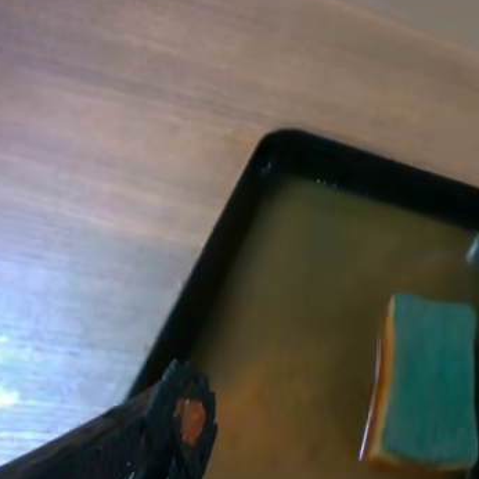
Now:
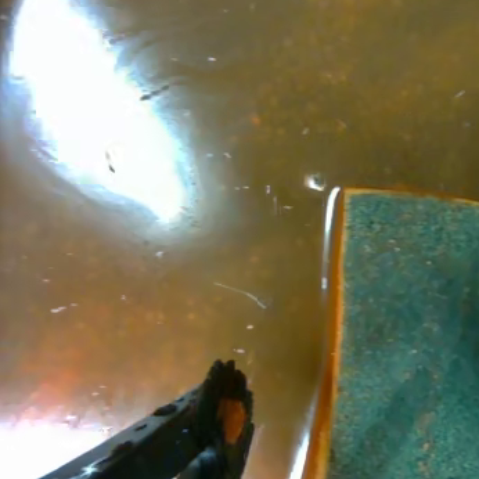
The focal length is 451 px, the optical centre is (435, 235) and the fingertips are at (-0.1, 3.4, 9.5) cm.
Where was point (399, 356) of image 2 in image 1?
[420, 355]
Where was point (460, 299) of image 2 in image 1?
[440, 332]
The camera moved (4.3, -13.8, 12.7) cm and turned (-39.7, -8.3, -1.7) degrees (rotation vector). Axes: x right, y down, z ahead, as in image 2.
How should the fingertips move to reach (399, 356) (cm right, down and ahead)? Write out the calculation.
In image 1: (420, 355)
Lens distortion: small
Without the rotation = (420, 355) rotated by (39.7, 8.3, 1.7) degrees = (491, 26)
Parallax in y = 26 - 356 = -330 px
Pixels from centre = 26 - 235 = -209 px
Depth = (focal length · move down - pixels from centre · move ahead) / parallax = (451 · (-13.8) - (-209) · 12.7) / (-330) = (-6223.8 - (-2654.3)) / (-330) = -3569.5 / (-330) = 10.8 cm
Right of the camera = (x - centre x) · depth / focal length = (399 - 435) · 10.8 / 451 = -0.9 cm
Down from the camera = (y - centre y) · depth / focal length = (356 - 235) · 10.8 / 451 = 2.9 cm
Offset = (right, down, depth) - fingertips = (-0.9, 2.9, 10.8) - (-0.1, 3.4, 9.5) = (-0.8, -0.5, 1.3) cm
Between the fingers? maybe
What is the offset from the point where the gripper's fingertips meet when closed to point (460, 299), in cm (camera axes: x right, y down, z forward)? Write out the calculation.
In image 1: (440, 332)
Lens distortion: small
Without the rotation = (440, 332) rotated by (39.7, 8.3, 1.7) degrees = (515, -1)
Parallax in y = -1 - 299 = -300 px
Pixels from centre = -1 - 235 = -236 px
Depth = (focal length · move down - pixels from centre · move ahead) / parallax = (451 · (-13.8) - (-236) · 12.7) / (-300) = (-6223.8 - (-2997.2)) / (-300) = -3226.6 / (-300) = 10.8 cm
Right of the camera = (x - centre x) · depth / focal length = (460 - 435) · 10.8 / 451 = 0.6 cm
Down from the camera = (y - centre y) · depth / focal length = (299 - 235) · 10.8 / 451 = 1.5 cm
Offset = (right, down, depth) - fingertips = (0.6, 1.5, 10.8) - (-0.1, 3.4, 9.5) = (0.7, -1.9, 1.3) cm
Between the fingers? no
